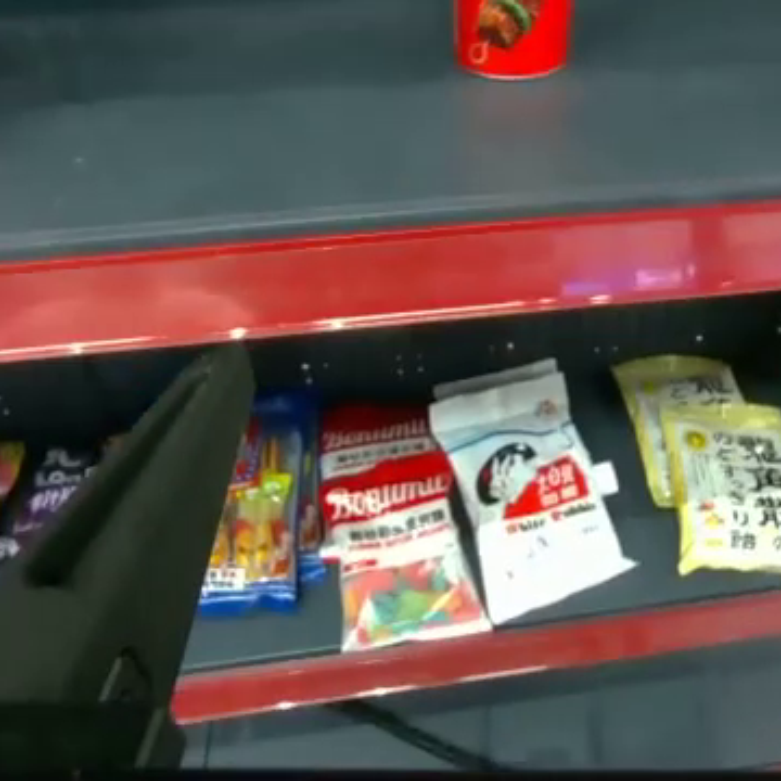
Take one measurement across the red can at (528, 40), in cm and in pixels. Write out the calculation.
Actual span ~ 6.5 cm
Opposite edges: (456, 40), (569, 40)
Apparent span = 569 - 456 = 113 px
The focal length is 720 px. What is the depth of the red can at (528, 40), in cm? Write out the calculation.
Depth = focal length * actual span / apparent span = 720 * 6.5 / 113 = 41.4 cm
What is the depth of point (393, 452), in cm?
71.5
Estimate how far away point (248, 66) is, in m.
0.430
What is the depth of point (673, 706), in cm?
97.3
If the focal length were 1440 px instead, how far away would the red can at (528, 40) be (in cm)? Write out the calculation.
Depth = focal length * actual span / apparent span = 1440 * 6.5 / 113 = 82.8 cm
